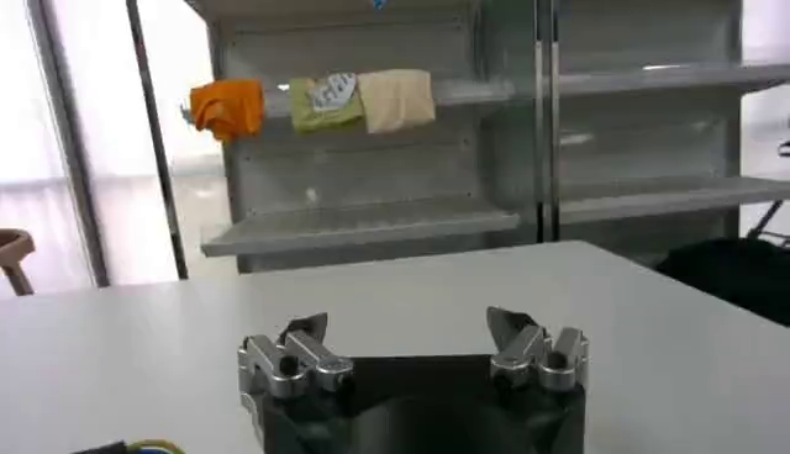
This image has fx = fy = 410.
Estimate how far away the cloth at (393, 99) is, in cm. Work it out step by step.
Real size ≈ 18.6 cm
Opposite edges: (362, 104), (431, 95)
Size in pixels = √((431 - 362)² + (104 - 95)²) = 70 px
Depth = focal length × real size / size in pixels = 410 × 18.6 / 70 = 108.9 cm
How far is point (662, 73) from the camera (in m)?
1.19
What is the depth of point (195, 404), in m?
0.30
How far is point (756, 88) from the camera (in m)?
1.36
